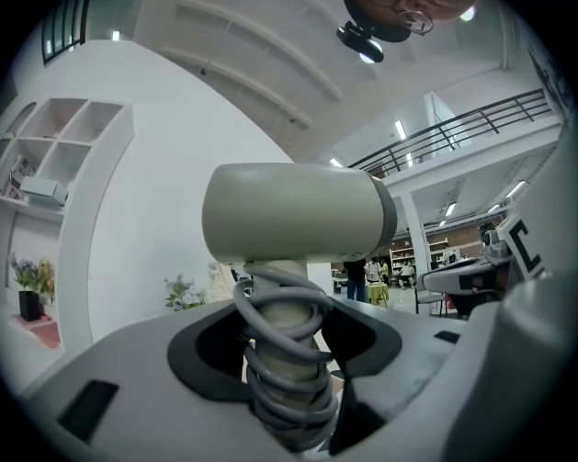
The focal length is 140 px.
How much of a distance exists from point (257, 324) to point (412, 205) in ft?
11.156

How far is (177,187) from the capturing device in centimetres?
63.5

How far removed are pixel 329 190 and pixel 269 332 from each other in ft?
0.319

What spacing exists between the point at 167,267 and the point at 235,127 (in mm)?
1203

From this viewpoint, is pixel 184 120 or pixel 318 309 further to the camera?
pixel 184 120

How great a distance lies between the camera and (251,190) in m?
0.084

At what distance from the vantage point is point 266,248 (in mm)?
89

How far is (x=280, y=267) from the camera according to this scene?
92mm

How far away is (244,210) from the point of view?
0.269 feet

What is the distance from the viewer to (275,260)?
94mm

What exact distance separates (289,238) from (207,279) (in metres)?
0.742

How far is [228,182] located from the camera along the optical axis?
85 mm

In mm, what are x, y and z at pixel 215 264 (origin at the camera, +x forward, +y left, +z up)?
(680, 391, -177)

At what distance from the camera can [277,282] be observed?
8.8cm

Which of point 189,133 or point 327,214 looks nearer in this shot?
point 327,214

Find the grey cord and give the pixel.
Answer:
(285, 337)

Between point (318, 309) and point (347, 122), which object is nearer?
point (318, 309)

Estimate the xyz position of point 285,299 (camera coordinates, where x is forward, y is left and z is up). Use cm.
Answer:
(8.3, 0.2, -4.4)
